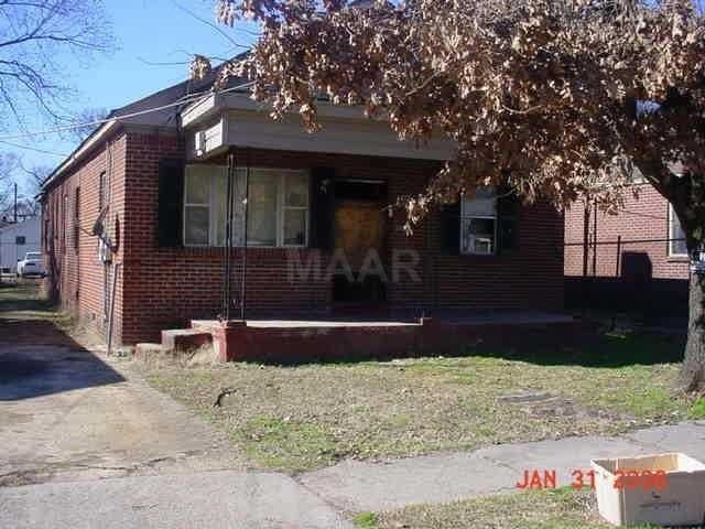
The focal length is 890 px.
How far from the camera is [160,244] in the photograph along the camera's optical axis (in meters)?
13.6

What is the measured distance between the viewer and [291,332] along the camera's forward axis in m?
12.2

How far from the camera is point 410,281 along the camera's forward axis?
15062 millimetres

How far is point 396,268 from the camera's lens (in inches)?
591

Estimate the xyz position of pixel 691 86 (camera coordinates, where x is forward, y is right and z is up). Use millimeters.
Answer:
(8305, 3168, 1664)

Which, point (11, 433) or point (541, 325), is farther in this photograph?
point (541, 325)

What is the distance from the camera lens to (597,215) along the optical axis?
21875mm

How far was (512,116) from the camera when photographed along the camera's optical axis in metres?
8.45

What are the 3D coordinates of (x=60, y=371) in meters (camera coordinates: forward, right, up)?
(11.72, -3.86, -1.42)

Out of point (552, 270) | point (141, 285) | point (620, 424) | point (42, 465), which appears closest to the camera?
point (42, 465)

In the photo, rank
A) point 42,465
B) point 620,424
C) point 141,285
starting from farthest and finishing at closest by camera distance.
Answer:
1. point 141,285
2. point 620,424
3. point 42,465

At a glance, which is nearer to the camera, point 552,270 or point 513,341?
point 513,341

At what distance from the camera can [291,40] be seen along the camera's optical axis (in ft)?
26.5

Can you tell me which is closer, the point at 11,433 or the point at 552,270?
the point at 11,433

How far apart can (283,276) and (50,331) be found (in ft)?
18.2

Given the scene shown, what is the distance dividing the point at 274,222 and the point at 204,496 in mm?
8609

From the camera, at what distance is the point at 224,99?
11.8 m

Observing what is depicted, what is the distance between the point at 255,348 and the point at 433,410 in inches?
146

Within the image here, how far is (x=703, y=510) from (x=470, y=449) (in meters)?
2.36

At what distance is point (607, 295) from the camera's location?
19.3 meters

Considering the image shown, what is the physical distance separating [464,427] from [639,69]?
352 centimetres

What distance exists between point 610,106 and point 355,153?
520 cm

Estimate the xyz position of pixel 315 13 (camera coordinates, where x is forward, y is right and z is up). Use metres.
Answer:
(8.23, -0.34, 2.32)
